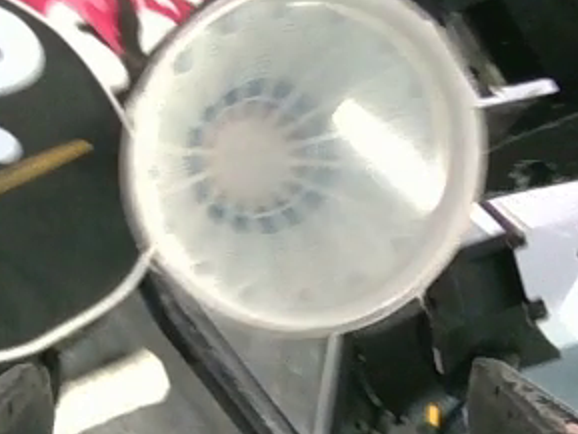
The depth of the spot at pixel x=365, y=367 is 0.595 metres.
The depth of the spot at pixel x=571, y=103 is 0.224 metres.
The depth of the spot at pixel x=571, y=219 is 0.569 metres.
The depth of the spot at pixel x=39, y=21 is 0.505 metres.
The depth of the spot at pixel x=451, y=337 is 0.535 metres.
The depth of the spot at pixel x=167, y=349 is 0.507 metres.
